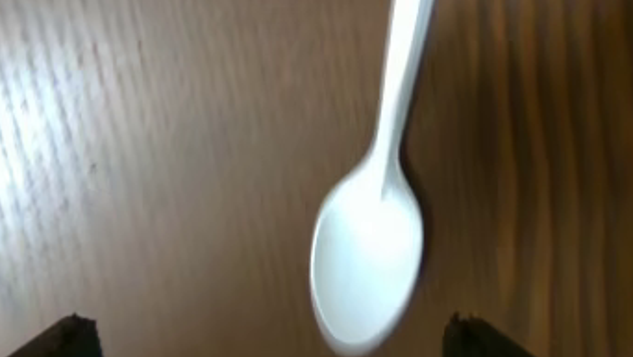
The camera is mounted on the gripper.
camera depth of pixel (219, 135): 20.9 centimetres.
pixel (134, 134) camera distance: 20.7 centimetres.
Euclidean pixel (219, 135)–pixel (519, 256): 11.6 centimetres.
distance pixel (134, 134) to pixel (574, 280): 16.7 centimetres.
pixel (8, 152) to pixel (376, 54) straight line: 13.5 centimetres.
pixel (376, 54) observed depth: 20.3 centimetres.
